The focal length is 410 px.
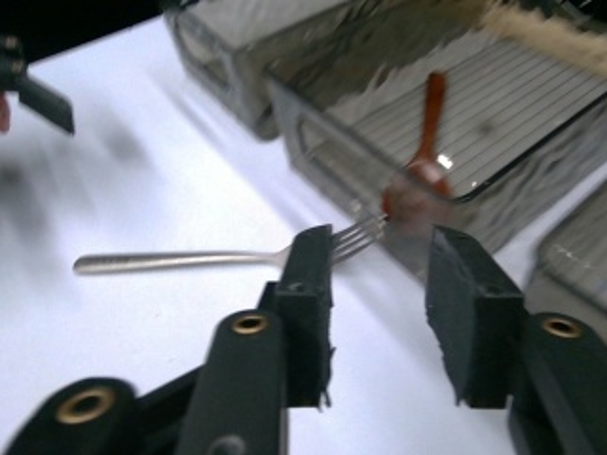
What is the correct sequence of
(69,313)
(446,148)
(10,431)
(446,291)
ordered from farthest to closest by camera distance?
(446,148), (69,313), (10,431), (446,291)

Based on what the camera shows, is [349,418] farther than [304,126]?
No

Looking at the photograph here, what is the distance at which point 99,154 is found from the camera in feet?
1.15

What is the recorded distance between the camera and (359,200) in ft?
0.76

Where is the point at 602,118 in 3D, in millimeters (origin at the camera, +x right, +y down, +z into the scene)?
(155, -57, 200)

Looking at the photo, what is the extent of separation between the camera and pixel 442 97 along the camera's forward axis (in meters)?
0.31

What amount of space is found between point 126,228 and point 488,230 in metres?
0.23

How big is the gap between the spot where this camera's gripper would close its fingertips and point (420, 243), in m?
0.09

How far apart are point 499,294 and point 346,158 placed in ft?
0.50

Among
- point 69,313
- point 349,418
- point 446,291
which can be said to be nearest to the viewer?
point 446,291

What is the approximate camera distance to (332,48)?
0.27 metres

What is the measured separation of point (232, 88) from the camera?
1.020 ft

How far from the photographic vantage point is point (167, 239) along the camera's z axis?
0.912 ft

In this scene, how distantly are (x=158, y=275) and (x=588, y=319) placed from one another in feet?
0.74

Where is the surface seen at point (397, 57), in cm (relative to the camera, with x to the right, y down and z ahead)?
(7.1, -12.9, 30.6)

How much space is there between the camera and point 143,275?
262mm

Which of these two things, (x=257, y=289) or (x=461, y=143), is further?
(x=461, y=143)

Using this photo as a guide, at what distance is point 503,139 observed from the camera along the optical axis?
0.928 feet

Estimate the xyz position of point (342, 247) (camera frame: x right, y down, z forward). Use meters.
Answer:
(0.023, 0.012, 0.241)

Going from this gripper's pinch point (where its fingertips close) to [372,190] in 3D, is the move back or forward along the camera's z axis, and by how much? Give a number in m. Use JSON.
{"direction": "forward", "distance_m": 0.096}

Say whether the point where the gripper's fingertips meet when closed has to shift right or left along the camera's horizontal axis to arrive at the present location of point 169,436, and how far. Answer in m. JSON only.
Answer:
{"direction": "left", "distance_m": 0.038}

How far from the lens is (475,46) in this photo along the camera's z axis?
350 mm

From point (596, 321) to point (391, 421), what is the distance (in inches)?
3.79

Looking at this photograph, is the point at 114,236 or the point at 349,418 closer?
the point at 349,418

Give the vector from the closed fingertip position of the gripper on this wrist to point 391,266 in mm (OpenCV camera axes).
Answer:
(32, 14, 120)

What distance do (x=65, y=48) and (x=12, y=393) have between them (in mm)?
460
